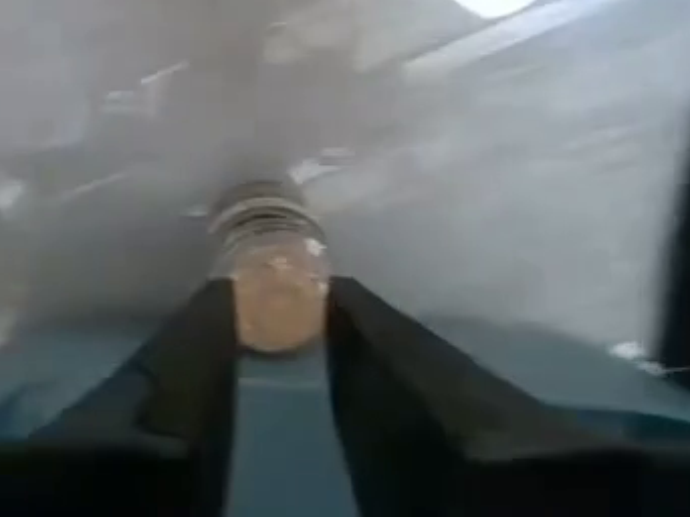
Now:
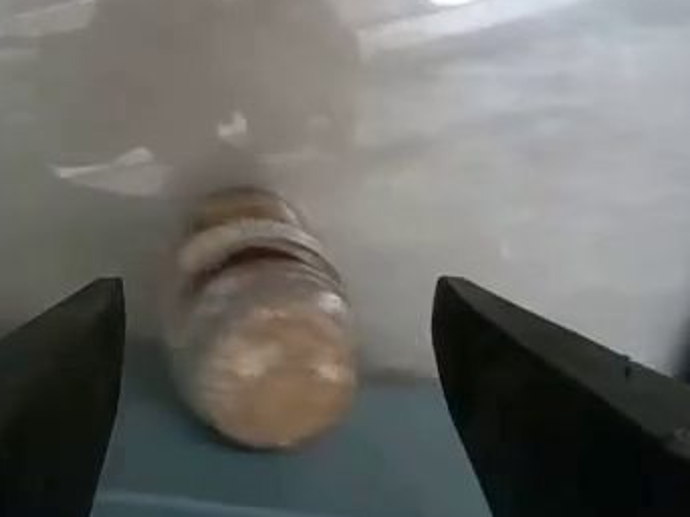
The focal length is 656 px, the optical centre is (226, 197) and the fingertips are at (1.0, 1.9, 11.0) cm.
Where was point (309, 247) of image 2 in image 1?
[301, 213]
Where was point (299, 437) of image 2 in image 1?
[298, 342]
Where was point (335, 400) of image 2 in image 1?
[318, 312]
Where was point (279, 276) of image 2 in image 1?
[272, 230]
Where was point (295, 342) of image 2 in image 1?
[285, 273]
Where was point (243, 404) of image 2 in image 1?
[253, 321]
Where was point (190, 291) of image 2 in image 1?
[215, 248]
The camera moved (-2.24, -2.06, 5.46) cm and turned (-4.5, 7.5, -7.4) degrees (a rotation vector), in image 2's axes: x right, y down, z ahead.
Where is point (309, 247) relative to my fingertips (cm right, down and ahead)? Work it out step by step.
Match in image 1: (301, 213)
Lens distortion: small
Without the rotation = (301, 213) rotated by (4.5, -7.5, 7.4) degrees = (216, 166)
Shift in x = 216 - 309 = -93 px
Pixels from centre = 216 - 226 = -10 px
Depth = (focal length * move right - pixels from centre * move ahead) / shift = (656 * (-2.24) - (-10) * 5.46) / (-93) = (-1469.44 - (-54.6)) / (-93) = -1414.84 / (-93) = 15.2 cm
Right of the camera = (x - centre x) * depth / focal length = (309 - 226) * 15.2 / 656 = 1.9 cm
Down from the camera = (y - centre y) * depth / focal length = (247 - 197) * 15.2 / 656 = 1.2 cm
From the fingertips = (right, down, depth) - fingertips = (1.9, 1.2, 15.2) - (1.0, 1.9, 11.0) = (0.9, -0.7, 4.2) cm
Between the fingers? no
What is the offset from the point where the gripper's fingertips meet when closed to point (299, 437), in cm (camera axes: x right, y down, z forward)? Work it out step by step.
Match in image 1: (298, 342)
Lens distortion: small
Without the rotation = (298, 342) rotated by (4.5, -7.5, 7.4) degrees = (196, 291)
Shift in y = 291 - 437 = -146 px
Pixels from centre = 291 - 197 = 94 px
Depth = (focal length * move down - pixels from centre * move ahead) / shift = (656 * (-2.06) - 94 * 5.46) / (-146) = (-1351.36 - 513.24) / (-146) = -1864.6 / (-146) = 12.8 cm
Right of the camera = (x - centre x) * depth / focal length = (299 - 226) * 12.8 / 656 = 1.4 cm
Down from the camera = (y - centre y) * depth / focal length = (437 - 197) * 12.8 / 656 = 4.7 cm
From the fingertips = (right, down, depth) - fingertips = (1.4, 4.7, 12.8) - (1.0, 1.9, 11.0) = (0.4, 2.8, 1.8) cm
Between the fingers? no
